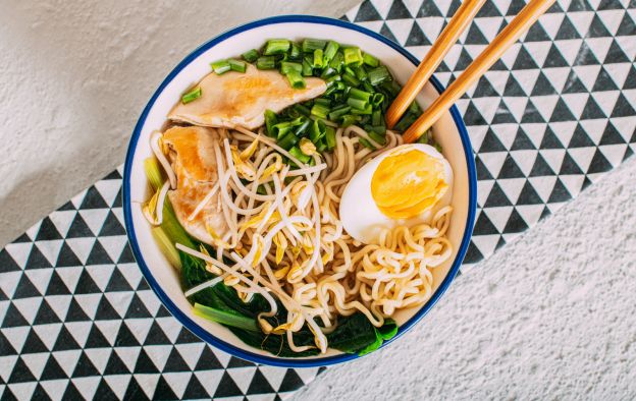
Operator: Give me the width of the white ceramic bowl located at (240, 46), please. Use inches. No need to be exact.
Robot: Around 7 inches, I'd say.
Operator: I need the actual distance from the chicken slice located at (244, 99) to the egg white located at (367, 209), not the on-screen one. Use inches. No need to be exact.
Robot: Somewhere around 3 inches.
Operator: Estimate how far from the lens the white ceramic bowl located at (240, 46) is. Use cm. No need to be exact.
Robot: 45 centimetres.
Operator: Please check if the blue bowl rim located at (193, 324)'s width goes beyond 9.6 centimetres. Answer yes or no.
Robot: Yes
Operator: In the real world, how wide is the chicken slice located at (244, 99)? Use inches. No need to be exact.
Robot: Approximately 1 inch.
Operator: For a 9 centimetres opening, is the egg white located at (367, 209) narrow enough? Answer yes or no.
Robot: Yes
